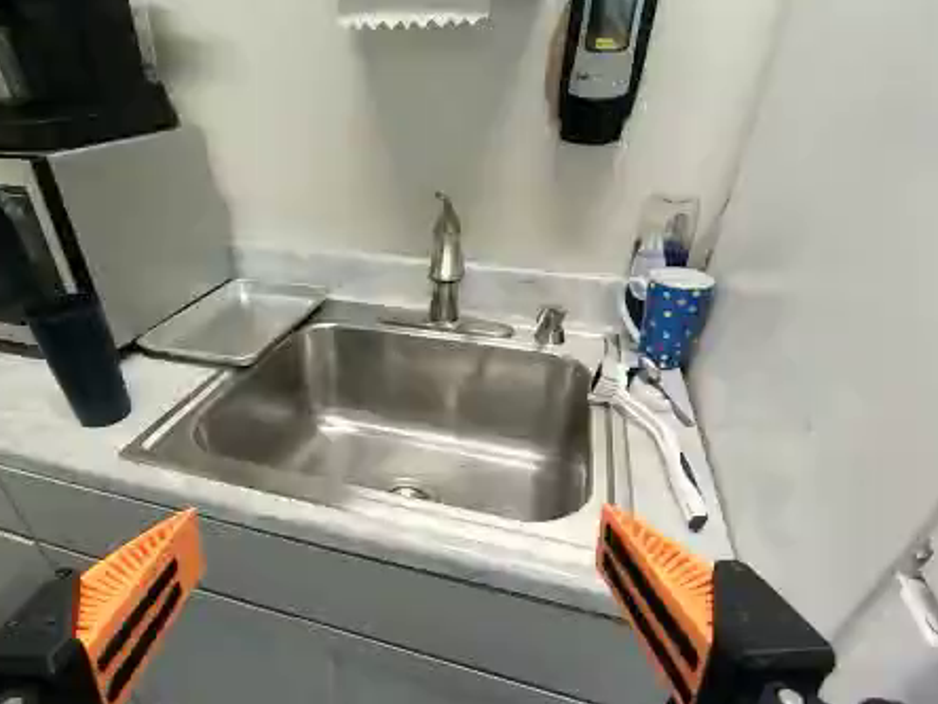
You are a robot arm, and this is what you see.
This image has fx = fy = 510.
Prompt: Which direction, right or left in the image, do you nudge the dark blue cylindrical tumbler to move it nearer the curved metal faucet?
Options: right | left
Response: right

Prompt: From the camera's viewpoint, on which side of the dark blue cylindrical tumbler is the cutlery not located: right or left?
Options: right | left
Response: left

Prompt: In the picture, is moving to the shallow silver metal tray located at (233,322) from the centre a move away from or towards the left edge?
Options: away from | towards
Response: towards

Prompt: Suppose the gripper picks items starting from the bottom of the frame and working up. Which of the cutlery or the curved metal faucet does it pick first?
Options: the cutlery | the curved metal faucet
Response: the cutlery

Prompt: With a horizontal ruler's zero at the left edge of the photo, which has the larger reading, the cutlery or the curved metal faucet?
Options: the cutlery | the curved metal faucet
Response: the cutlery

